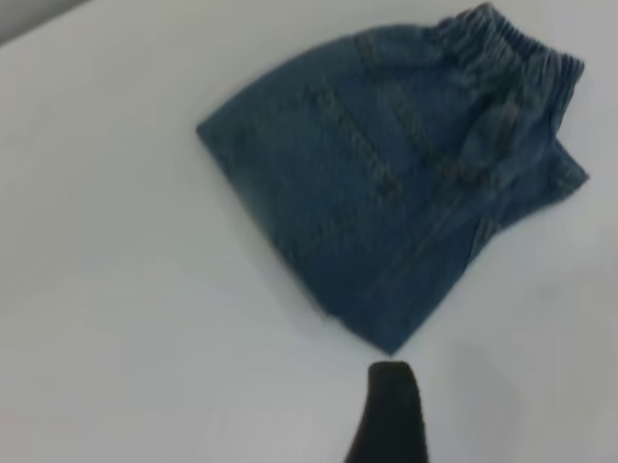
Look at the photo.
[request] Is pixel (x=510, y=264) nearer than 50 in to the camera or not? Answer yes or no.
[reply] Yes
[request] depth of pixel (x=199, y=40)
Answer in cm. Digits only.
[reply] 65.3
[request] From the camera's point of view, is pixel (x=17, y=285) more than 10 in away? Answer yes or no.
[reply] Yes
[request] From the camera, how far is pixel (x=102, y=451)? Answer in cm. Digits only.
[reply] 51.7
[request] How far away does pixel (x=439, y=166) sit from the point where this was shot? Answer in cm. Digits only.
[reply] 57.0
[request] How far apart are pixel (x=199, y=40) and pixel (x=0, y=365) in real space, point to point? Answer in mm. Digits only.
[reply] 313
